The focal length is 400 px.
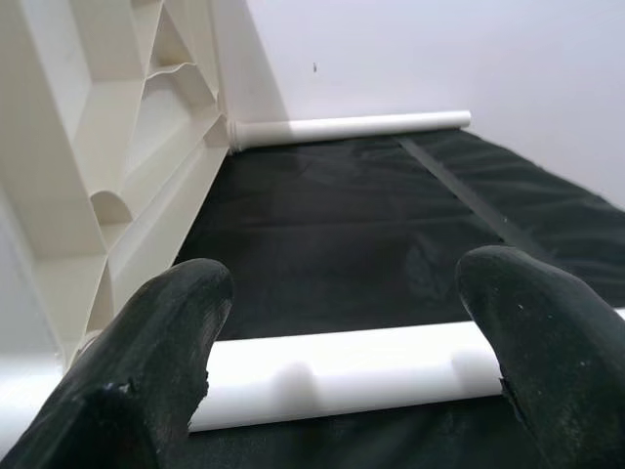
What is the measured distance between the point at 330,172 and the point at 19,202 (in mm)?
375

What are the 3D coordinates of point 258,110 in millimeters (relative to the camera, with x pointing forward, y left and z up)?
(614, 81, 187)

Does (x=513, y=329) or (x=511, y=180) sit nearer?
(x=513, y=329)

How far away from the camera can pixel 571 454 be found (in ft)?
0.204

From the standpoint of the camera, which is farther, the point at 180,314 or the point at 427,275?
the point at 427,275

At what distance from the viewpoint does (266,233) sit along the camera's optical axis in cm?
35.1

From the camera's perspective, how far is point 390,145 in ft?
1.908

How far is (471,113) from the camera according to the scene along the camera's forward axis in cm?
63.3

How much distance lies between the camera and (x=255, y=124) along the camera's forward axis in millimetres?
615

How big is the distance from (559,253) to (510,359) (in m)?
0.282

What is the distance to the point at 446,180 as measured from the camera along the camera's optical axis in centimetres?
44.2

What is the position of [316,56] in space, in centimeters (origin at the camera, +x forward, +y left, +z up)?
(58.6, -1.1, 26.1)

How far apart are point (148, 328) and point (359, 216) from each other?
31.8 cm

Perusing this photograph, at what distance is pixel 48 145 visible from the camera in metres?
0.137

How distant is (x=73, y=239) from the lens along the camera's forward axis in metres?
0.152

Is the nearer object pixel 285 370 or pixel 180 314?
pixel 180 314
